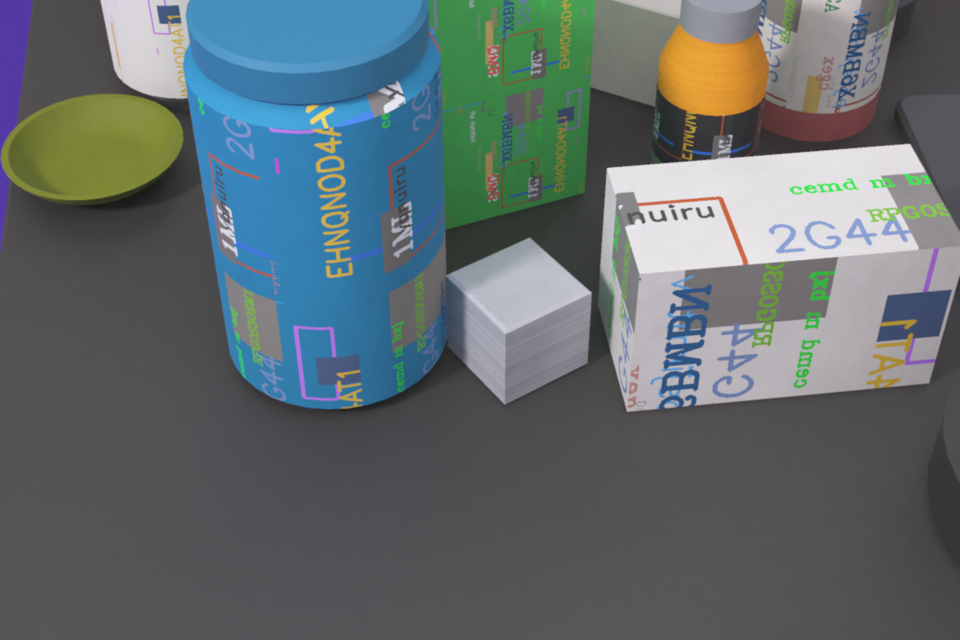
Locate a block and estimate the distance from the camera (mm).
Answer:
(517,319), 523 mm

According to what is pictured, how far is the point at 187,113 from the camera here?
68.0 centimetres

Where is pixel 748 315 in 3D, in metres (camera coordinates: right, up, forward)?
(0.092, 0.002, 0.515)

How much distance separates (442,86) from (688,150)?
0.10m

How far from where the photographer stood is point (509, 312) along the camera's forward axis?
52.5 centimetres

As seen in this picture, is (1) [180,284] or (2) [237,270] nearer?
(2) [237,270]

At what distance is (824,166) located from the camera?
537 millimetres

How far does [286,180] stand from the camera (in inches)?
18.36

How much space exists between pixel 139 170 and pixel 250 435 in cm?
16.4

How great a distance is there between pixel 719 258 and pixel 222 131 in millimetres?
168

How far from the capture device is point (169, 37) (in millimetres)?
657

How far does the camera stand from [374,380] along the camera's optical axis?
0.53 meters

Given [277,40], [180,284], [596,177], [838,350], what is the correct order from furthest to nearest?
1. [596,177]
2. [180,284]
3. [838,350]
4. [277,40]

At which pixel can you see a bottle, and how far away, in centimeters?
(711, 84), 56.5 centimeters

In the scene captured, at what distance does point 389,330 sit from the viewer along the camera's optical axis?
1.699 ft

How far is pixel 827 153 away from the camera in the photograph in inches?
21.38

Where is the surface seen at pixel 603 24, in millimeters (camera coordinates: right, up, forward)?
(55, 132, 668)

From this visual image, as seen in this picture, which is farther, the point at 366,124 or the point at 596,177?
the point at 596,177

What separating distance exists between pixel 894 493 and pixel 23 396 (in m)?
0.31
